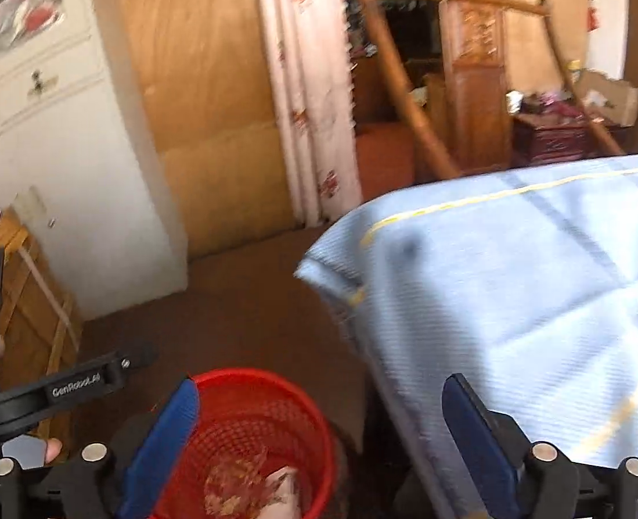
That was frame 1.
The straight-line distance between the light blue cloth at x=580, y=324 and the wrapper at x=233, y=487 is 40.7 centimeters.
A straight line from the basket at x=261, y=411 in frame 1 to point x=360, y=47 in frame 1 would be 339.3 centimeters long.
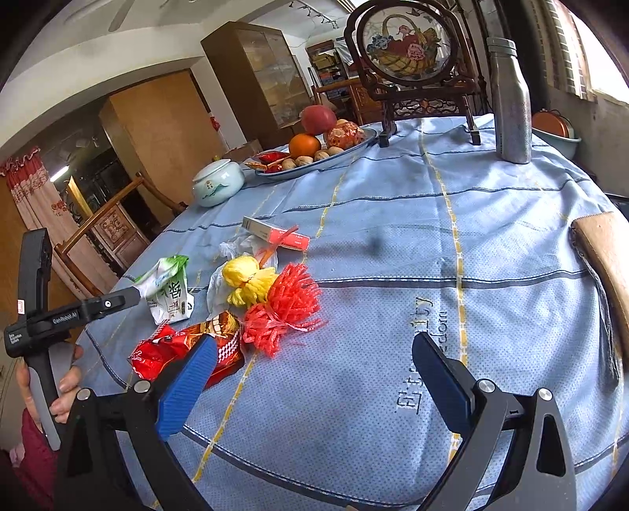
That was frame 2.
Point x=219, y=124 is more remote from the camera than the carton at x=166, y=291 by 196.6 centimeters.
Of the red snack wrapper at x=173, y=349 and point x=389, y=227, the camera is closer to the red snack wrapper at x=173, y=349.
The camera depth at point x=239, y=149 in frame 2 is 212.2 centimeters.
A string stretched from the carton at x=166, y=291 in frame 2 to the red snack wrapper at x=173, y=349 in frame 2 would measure 9.9 centimeters.
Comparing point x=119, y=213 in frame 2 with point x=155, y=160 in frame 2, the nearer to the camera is point x=119, y=213 in frame 2.
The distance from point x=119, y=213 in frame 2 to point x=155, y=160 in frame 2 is 123.6 centimeters.
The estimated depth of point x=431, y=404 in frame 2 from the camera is 11.5 centimeters.
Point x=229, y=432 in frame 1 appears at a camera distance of 40.9 centimeters.
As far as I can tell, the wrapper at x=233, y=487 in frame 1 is 36.3 centimeters from the camera.
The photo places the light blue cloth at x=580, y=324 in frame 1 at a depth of 13.6 centimeters.
